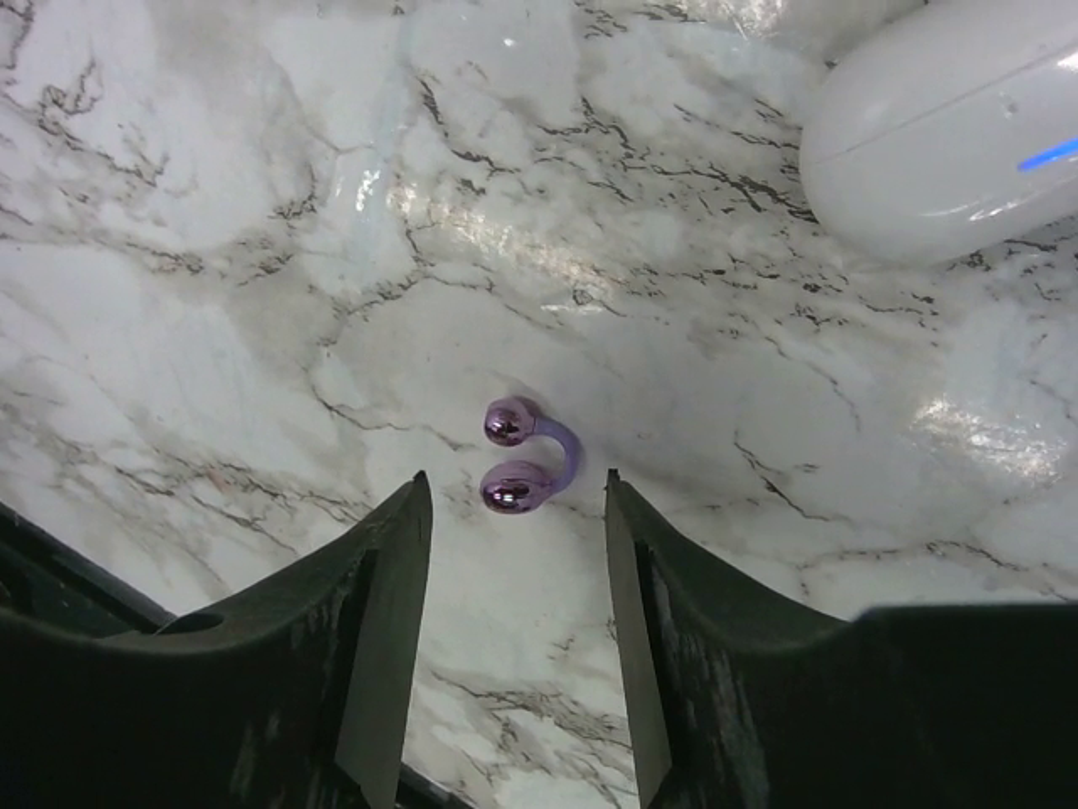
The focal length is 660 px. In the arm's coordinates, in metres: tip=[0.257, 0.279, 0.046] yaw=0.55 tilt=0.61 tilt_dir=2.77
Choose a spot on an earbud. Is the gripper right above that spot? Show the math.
Earbud: at (514, 487)
Going straight down, the gripper lands at: (565, 440)
Gap right in the image ≈ -0.008 m
Gap up in the image ≈ -0.010 m
Image right, in the arm's axes = (cos(yaw), sin(yaw)) = (cos(0.55), sin(0.55)) = (0.853, 0.523)
Image up, in the arm's axes = (-sin(yaw), cos(yaw)) = (-0.523, 0.853)
Move = gap right * image right + gap up * image up = -0.008 * (0.853, 0.523) + (-0.010) * (-0.523, 0.853) = (-0.002, -0.013) m
New position = tip + move = (0.257, 0.279) + (-0.002, -0.013) = (0.255, 0.266) m
Length of the move = sqrt((-0.002)^2 + (-0.013)^2) = 0.013 m
Lined up (within 0.02 m)? 0.013 < 0.02, so yes
